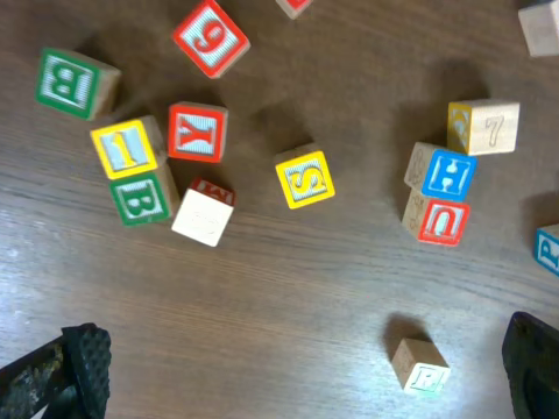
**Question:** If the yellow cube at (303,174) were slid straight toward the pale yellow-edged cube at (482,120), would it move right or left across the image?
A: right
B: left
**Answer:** A

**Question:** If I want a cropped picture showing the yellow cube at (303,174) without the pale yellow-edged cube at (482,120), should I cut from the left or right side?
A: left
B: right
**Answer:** B

